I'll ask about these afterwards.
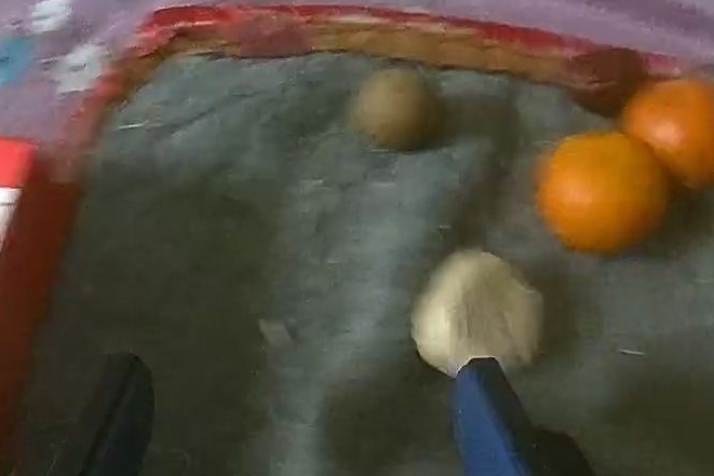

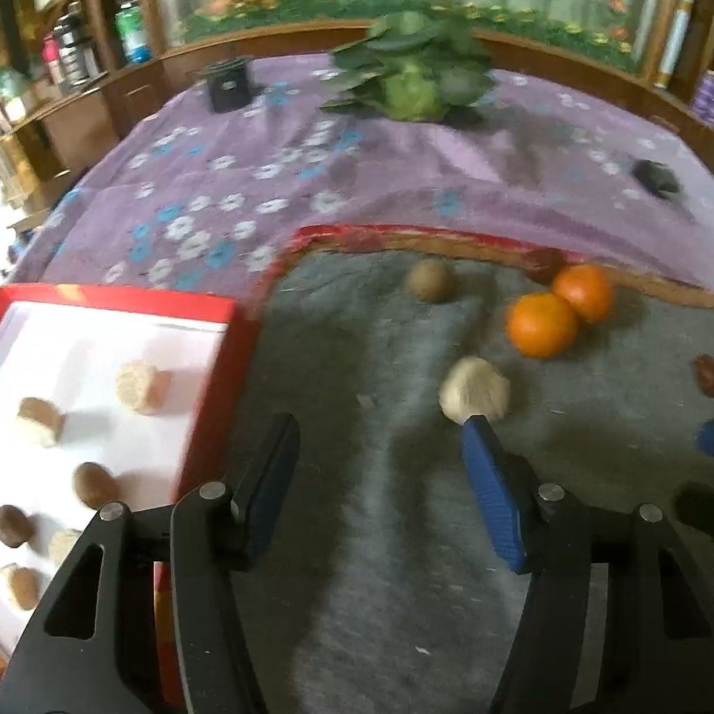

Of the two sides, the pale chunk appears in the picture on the right.
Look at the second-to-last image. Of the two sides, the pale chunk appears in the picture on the right.
